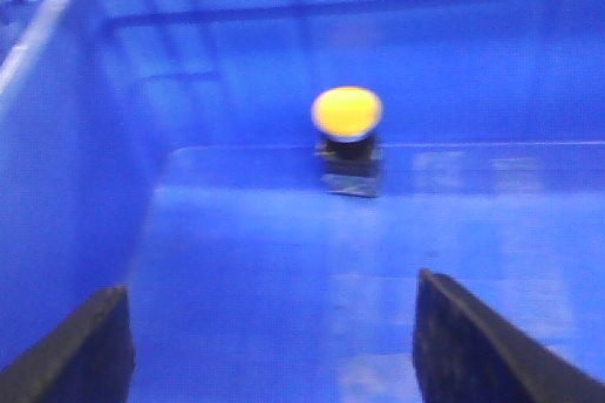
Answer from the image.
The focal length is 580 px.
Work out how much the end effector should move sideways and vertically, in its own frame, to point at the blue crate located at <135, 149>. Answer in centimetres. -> Shift 9.6 centimetres left and 6.6 centimetres down.
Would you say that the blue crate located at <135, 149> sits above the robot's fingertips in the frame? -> Yes.
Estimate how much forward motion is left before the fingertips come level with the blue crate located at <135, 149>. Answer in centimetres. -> 29.8 centimetres from the fingertips.
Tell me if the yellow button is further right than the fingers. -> yes
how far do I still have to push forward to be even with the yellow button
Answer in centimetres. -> About 24.4 centimetres.
